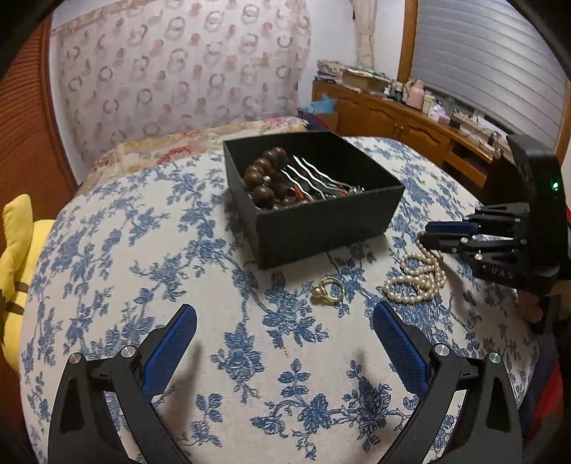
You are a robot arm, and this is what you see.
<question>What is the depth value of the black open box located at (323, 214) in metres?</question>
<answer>Roughly 0.144 m.</answer>
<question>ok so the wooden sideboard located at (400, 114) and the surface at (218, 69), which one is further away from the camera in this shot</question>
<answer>The surface at (218, 69).</answer>
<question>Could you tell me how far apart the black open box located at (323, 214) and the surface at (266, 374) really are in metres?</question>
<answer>Roughly 0.108 m.</answer>
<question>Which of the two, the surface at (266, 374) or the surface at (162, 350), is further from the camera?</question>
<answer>The surface at (266, 374).</answer>
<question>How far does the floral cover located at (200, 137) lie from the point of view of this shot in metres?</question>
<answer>Roughly 1.067 m.</answer>
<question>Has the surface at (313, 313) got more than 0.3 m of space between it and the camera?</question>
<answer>No.</answer>
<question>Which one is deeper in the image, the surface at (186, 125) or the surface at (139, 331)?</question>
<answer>The surface at (186, 125).</answer>
